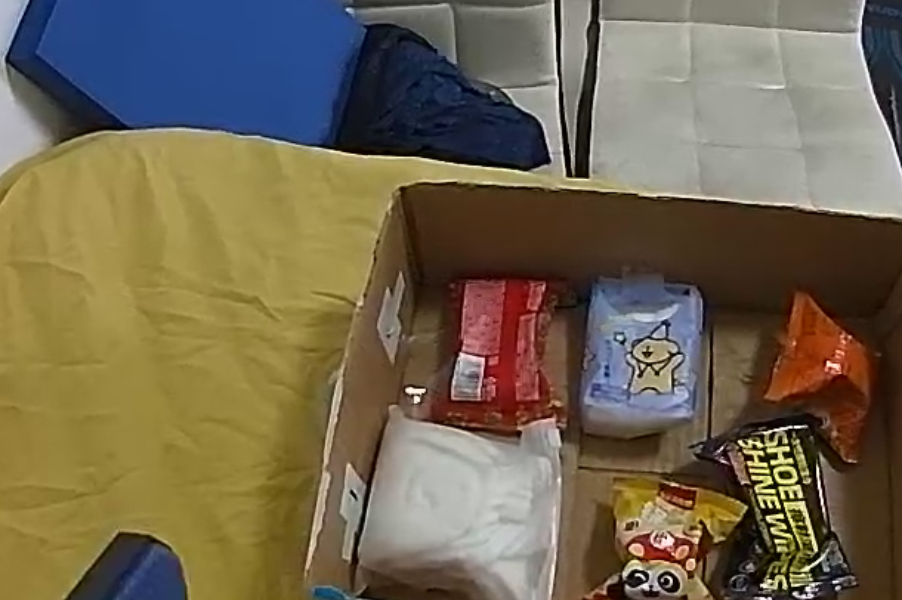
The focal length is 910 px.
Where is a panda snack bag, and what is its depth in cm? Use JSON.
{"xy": [661, 550], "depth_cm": 48.8}
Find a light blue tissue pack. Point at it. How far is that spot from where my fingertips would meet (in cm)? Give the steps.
Where the fingertips would meet: pixel (552, 508), depth ≈ 13.1 cm
Light blue tissue pack: pixel (643, 358), depth ≈ 56.3 cm
Forward = object depth - fingertip depth = 56.3 - 13.1 = 43.2 cm
Right of the fingertips ≈ 5.6 cm
Down from the fingertips ≈ 1.9 cm
Distance = √(forward² + right² + down²) = √(43.2² + 5.6² + 1.9²) = 43.6 cm
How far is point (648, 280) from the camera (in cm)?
59.0
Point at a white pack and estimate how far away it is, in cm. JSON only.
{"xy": [466, 509], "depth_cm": 48.2}
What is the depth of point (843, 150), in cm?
115.2
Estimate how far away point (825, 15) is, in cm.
127.1
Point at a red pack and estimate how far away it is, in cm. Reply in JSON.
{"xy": [499, 353], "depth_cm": 56.6}
